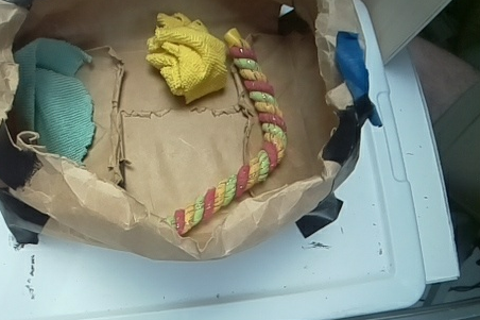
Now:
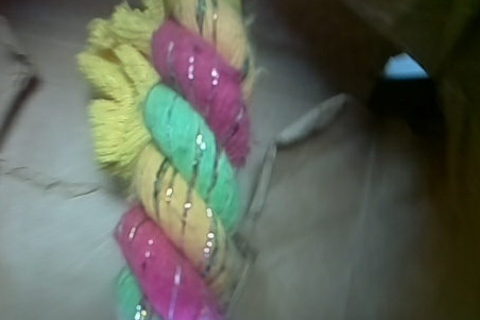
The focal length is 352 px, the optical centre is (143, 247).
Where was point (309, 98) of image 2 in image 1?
[248, 40]
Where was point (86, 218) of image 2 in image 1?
[170, 123]
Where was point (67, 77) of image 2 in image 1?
[138, 66]
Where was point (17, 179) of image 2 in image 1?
[133, 116]
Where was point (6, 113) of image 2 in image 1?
[118, 90]
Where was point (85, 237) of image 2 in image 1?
[172, 131]
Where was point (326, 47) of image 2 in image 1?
[248, 15]
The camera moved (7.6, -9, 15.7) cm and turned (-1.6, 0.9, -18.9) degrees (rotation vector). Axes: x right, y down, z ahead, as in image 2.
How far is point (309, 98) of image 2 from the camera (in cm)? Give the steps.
Match in image 1: (248, 40)
Lens distortion: too large to triangulate
Depth by eye ≈ 14.1 cm
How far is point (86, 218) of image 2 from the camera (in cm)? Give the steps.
Match in image 1: (170, 123)
Lens distortion: small
Without the rotation = (170, 123) rotated by (1.6, -0.9, 18.9) degrees = (205, 127)
Shift in x = 205 - 86 = 119 px
Pixels from centre = 205 - 143 = 62 px
Depth = (focal length · move right - pixels from centre · move ahead) / shift = (352 · 7.6 - 62 · 15.7) / 119 = (2675.2 - 973.4) / 119 = 1701.8 / 119 = 14.3 cm
